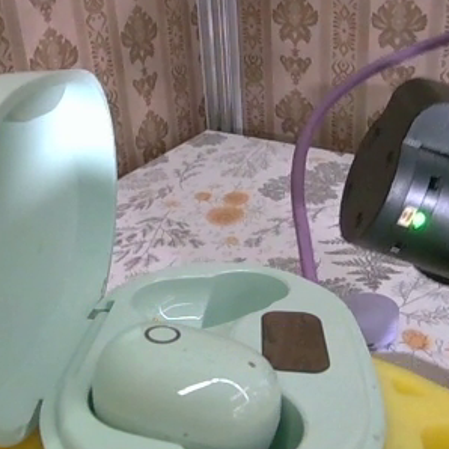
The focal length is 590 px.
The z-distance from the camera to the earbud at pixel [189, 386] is 6 cm.
